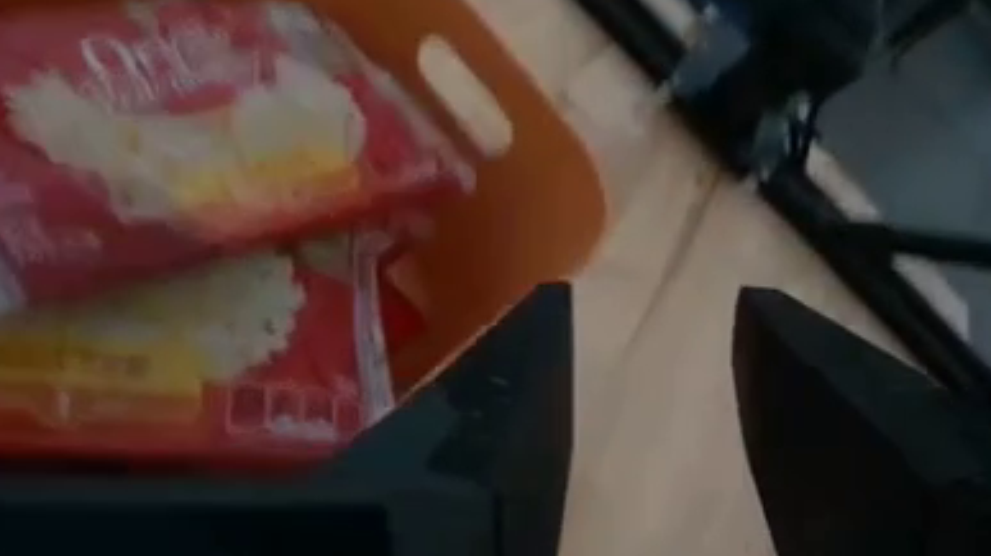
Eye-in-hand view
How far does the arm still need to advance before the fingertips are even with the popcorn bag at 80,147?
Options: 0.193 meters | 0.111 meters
0.111 meters

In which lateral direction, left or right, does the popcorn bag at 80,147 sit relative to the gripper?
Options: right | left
left

